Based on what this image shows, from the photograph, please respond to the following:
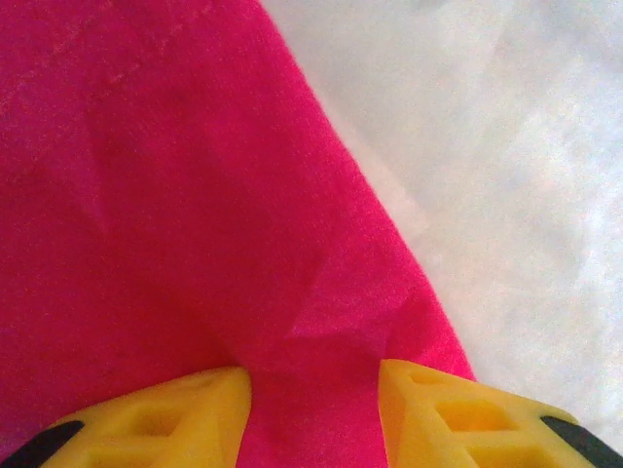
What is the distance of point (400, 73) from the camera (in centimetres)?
7.6

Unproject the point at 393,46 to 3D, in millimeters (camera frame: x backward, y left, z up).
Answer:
(-73, -17, 36)

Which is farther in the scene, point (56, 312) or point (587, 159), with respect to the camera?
point (587, 159)

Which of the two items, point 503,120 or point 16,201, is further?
point 503,120

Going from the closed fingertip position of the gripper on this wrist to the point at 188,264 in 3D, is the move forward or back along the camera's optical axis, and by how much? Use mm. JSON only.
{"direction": "back", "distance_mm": 18}

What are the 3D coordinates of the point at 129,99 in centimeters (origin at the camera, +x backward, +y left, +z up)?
(-6.2, 2.9, 2.2)

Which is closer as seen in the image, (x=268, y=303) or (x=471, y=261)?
(x=268, y=303)

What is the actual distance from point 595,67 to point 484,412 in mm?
86

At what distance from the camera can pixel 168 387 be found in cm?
7.5

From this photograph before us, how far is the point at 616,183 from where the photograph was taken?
11.2 cm

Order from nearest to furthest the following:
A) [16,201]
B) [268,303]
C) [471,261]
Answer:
[16,201]
[268,303]
[471,261]

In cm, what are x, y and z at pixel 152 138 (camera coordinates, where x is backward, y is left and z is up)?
(-6.5, 2.6, 1.6)

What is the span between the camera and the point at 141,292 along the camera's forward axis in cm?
7.4

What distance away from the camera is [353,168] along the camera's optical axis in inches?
3.09

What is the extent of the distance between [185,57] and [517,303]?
4.47 inches

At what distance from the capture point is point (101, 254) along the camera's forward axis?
2.71 inches

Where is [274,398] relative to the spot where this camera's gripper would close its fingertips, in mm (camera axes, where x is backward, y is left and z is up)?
(-2, 8, -5)

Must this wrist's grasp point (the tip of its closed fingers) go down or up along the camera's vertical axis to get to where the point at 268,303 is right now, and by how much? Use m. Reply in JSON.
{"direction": "up", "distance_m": 0.021}

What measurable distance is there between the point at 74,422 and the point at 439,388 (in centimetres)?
6.5

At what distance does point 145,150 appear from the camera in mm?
65

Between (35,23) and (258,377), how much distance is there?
78 millimetres

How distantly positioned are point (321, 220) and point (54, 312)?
53 mm

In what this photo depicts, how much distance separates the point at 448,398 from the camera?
0.070 meters

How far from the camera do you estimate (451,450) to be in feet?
0.179

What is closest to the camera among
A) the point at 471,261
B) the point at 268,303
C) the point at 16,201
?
the point at 16,201

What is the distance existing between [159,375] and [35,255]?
0.034m

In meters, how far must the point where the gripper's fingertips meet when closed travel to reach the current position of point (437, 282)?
0.042
